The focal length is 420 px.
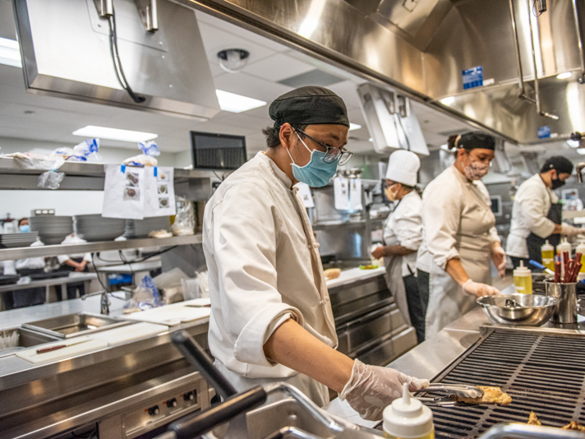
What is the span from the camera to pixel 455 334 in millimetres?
1655

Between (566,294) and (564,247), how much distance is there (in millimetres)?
979

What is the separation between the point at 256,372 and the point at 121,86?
1486 millimetres

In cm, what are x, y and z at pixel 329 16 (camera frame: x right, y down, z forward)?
(17, -93, 192)

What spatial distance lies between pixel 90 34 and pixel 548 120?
445cm

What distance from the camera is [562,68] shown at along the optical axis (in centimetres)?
229

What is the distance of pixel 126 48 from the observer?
2.03 metres

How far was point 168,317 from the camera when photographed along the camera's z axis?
7.65 feet

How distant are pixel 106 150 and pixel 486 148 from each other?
7.74 meters

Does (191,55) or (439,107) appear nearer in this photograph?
(191,55)

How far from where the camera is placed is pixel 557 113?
4027mm

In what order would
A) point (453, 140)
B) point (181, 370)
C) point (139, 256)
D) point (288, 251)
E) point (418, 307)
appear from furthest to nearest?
point (139, 256)
point (418, 307)
point (453, 140)
point (181, 370)
point (288, 251)

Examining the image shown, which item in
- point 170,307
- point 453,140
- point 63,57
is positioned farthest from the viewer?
point 453,140

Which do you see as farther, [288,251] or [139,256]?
[139,256]

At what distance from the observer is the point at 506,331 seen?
1.56 m

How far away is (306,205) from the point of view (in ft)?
12.5

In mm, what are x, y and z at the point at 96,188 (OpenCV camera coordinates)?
(-1176, -185, 2538)

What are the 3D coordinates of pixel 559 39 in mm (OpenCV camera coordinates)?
(1489, -999, 2317)

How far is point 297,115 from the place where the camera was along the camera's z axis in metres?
1.21

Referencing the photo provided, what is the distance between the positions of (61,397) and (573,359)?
6.21 feet

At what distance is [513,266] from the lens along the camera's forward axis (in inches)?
192

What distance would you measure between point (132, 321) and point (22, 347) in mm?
604

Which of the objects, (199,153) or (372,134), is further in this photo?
(372,134)
